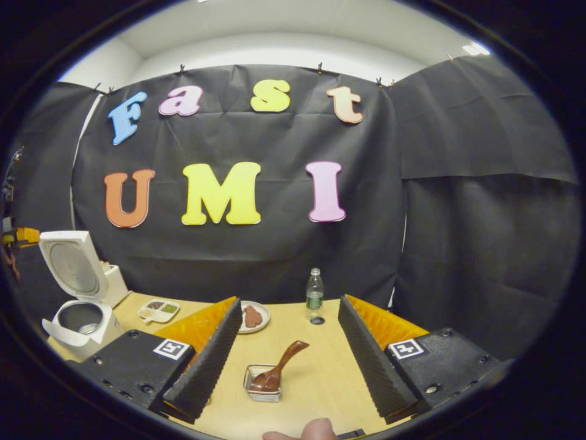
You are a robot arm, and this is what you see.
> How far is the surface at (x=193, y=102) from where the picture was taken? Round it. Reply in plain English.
By my estimate, the surface at (x=193, y=102) is 77 centimetres from the camera.
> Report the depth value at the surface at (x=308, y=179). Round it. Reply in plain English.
The z-distance from the camera to the surface at (x=308, y=179) is 90 centimetres.
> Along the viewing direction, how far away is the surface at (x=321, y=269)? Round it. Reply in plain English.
Along the camera's viewing axis, the surface at (x=321, y=269) is 92 centimetres out.
